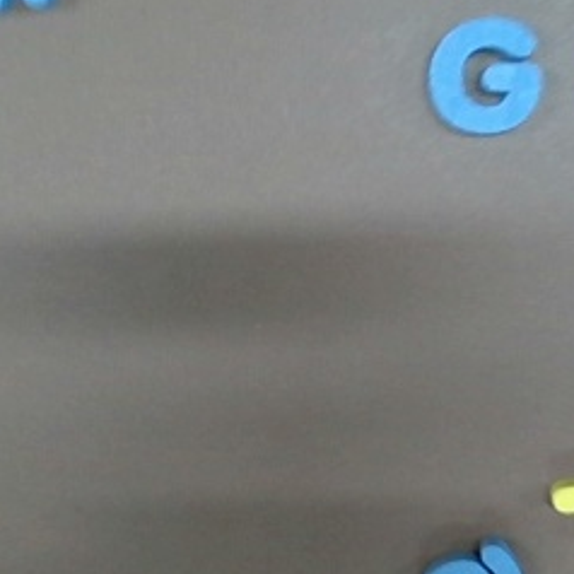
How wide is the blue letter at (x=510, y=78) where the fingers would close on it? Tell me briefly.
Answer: Somewhere near 1.2 in.
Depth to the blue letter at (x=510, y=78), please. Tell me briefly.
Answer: Estimated at 10.3 in.
